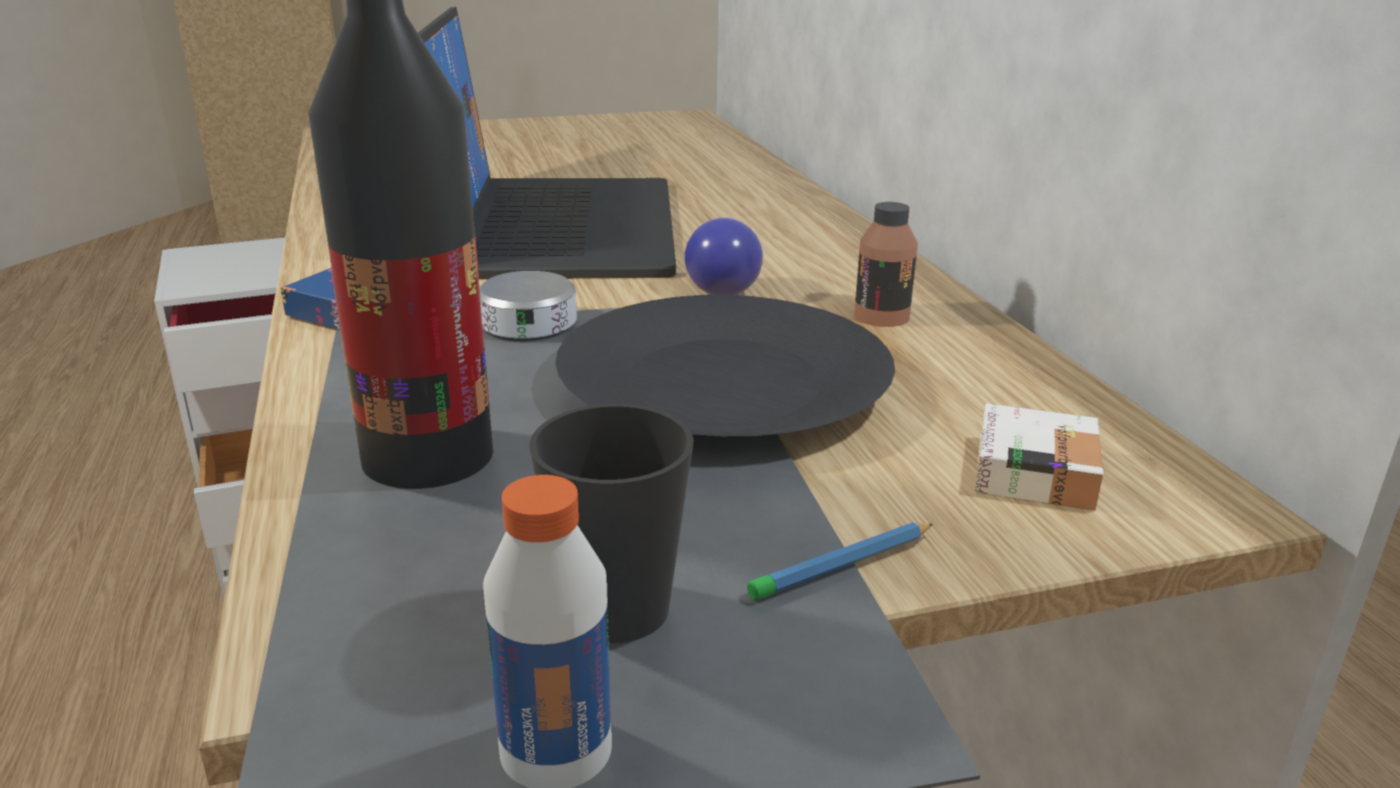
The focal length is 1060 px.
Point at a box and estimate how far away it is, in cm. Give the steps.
Location: (1040, 457)
Edge pixels: (980, 447), (1101, 465)
Apparent span = √((1101 - 980)² + (465 - 447)²) = 122 px
Real span ≈ 7.5 cm
Distance from the camera = focal length × real span / apparent span = 1060 × 7.5 / 122 = 65.2 cm
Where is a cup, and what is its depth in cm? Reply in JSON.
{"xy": [624, 508], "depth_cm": 50.4}
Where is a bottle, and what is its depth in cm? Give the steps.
Location: (548, 639)
Edge pixels: (488, 634), (607, 629)
Apparent span = √((607 - 488)² + (634 - 629)²) = 119 px
Real span ≈ 4.9 cm
Distance from the camera = focal length × real span / apparent span = 1060 × 4.9 / 119 = 43.6 cm
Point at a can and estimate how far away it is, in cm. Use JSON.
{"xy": [528, 305], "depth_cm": 88.3}
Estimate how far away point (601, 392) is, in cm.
78.3
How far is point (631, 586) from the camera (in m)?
0.532
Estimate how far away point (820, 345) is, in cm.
87.3
